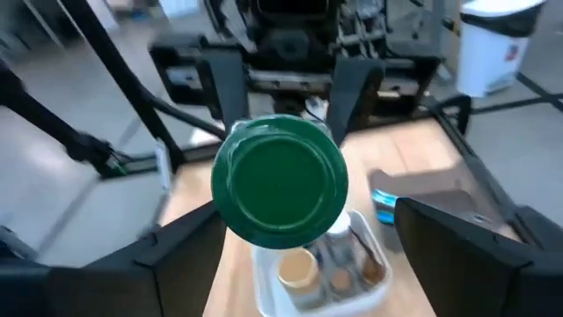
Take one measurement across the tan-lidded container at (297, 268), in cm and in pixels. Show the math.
Actual span ≈ 5.5 cm
Opposite edges: (282, 284), (320, 275)
Apparent span = √((320 − 282)² + (284 − 275)²) = 39 px
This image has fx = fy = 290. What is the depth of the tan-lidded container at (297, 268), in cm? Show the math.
Depth = focal length × actual span ÷ apparent span = 290 × 5.5 ÷ 39 = 40.9 cm
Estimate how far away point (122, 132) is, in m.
2.914
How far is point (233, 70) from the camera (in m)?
0.184
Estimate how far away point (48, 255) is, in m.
1.926
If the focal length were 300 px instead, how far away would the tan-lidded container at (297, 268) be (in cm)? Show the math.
Depth = focal length × actual span ÷ apparent span = 300 × 5.5 ÷ 39 = 42.3 cm
